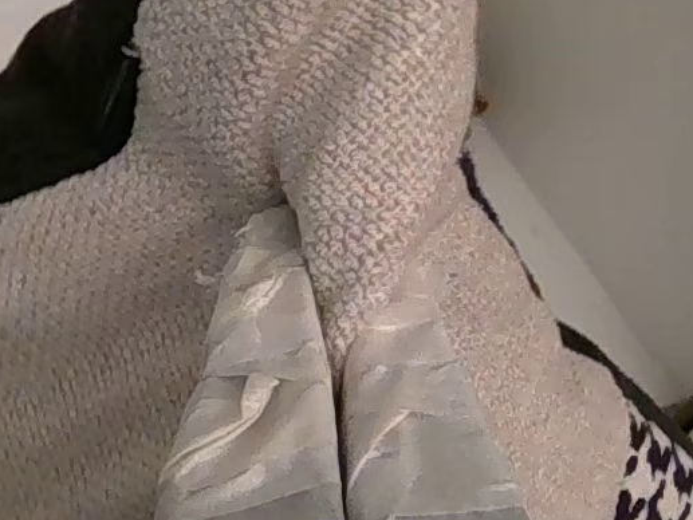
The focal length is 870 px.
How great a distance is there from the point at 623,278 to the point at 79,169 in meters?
0.644

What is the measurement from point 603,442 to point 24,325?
0.151 metres

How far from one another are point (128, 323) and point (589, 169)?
2.129 ft

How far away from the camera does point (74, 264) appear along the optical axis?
16.7 cm

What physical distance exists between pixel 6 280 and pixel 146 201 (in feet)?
0.114

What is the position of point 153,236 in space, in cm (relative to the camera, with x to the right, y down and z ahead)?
(-3.7, -0.5, 16.3)

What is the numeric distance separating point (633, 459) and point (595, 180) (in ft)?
1.769

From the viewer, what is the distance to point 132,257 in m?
0.165

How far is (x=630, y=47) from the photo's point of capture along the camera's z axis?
0.707 m

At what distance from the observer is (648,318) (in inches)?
28.64

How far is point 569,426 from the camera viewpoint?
0.733ft

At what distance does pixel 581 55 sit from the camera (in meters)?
0.754

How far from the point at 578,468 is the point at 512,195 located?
634mm

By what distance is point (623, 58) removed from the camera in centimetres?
71.4

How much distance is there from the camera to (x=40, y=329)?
6.76 inches

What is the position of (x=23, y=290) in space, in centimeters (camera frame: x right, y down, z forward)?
(-6.6, 0.6, 16.9)

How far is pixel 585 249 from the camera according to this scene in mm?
779

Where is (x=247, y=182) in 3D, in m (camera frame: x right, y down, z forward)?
(-0.018, -0.013, 0.153)
